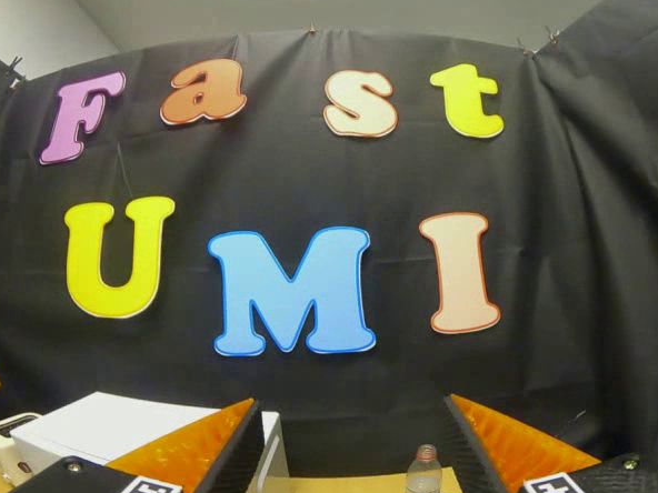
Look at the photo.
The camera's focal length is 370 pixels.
- How much larger is the depth of the spot at x=256, y=373 than that of the microwave at pixel x=101, y=431? Answer in cm. Reply in plain English.
- 29.5 cm.
- How far from the camera would you say the spot at x=122, y=32 is? Answer in cm. Reply in plain English.
- That's 163.2 cm.
- How far is the spot at x=378, y=59 from me, looking through this camera? Answer in cm. Reply in plain English.
- Approximately 87.4 cm.
- Depth of the spot at x=354, y=392 from the viewer? Answer in cm. Reply in plain English.
- Estimated at 70.6 cm.
- Guess how far the spot at x=432, y=410 is from the lens. Answer in cm. Reply in plain English.
- 70.0 cm, roughly.
